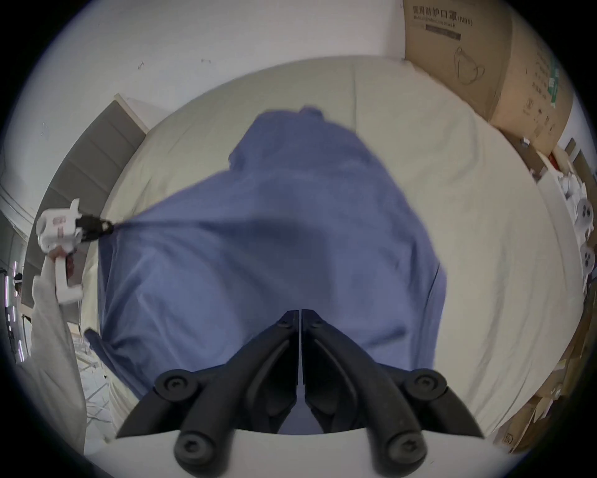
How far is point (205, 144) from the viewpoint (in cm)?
32.0

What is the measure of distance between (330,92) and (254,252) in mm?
381

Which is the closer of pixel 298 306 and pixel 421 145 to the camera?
pixel 298 306

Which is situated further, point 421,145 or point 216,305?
point 421,145

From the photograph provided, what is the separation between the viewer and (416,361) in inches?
4.44

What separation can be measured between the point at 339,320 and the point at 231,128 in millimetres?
401

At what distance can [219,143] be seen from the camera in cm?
30.4

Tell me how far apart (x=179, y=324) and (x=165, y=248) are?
119 millimetres

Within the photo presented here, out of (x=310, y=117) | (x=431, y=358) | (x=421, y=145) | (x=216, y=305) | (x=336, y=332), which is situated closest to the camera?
(x=336, y=332)

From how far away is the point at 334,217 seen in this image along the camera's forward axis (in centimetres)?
18.1

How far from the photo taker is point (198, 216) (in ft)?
0.75

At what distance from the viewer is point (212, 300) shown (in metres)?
0.18

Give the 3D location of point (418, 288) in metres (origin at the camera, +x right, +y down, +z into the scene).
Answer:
(0.114, 0.047, 0.138)

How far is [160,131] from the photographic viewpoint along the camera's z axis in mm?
546

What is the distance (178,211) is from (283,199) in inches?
7.64

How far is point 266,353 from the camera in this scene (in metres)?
0.07

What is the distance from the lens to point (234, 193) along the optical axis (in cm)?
23.0

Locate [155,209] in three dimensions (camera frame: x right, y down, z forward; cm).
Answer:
(-28.8, -6.0, 27.8)

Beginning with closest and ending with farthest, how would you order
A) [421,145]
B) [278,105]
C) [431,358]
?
[431,358], [421,145], [278,105]

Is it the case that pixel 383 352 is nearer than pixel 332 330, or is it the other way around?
pixel 332 330

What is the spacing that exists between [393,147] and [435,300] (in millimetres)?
203

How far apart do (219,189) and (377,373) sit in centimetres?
27.6

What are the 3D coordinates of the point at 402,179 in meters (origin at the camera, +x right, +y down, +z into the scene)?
(0.128, -0.073, 0.184)
